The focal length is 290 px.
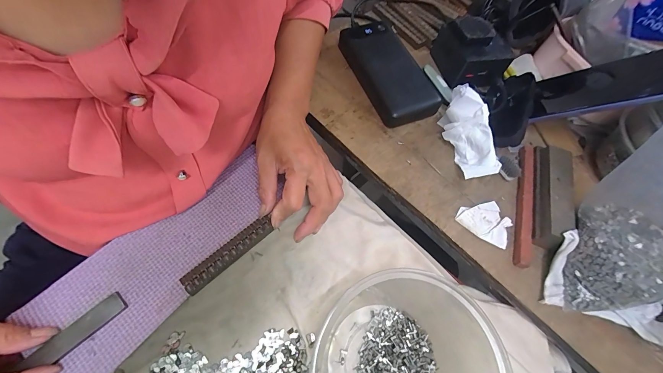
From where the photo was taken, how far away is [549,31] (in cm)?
39.1

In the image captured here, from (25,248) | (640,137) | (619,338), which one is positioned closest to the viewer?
(619,338)

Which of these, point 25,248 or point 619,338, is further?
point 25,248

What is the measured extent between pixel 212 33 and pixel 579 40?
16.82 inches

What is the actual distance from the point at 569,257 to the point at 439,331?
143 millimetres

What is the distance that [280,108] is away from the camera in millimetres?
300

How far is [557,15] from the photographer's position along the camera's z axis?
14.22 inches

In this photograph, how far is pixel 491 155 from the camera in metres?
0.31

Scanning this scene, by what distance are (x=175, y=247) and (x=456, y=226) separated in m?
0.29

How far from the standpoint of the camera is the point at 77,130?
19.7 cm

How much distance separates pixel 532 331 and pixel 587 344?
0.04m

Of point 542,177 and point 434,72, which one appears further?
point 434,72

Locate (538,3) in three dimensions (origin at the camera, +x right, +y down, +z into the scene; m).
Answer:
(0.266, -0.234, 0.374)

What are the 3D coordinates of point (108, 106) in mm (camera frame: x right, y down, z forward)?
(-149, -53, 196)

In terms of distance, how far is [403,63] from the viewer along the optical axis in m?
0.37

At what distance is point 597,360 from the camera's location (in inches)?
10.15

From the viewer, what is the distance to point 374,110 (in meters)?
0.36

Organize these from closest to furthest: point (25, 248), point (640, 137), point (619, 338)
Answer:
1. point (619, 338)
2. point (640, 137)
3. point (25, 248)

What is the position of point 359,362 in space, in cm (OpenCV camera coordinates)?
(2.6, 16.1, 26.7)

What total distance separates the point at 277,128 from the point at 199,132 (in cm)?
8.5

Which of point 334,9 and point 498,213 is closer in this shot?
point 498,213

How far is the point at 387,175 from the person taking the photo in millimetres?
321

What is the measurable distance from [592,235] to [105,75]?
39.6 cm
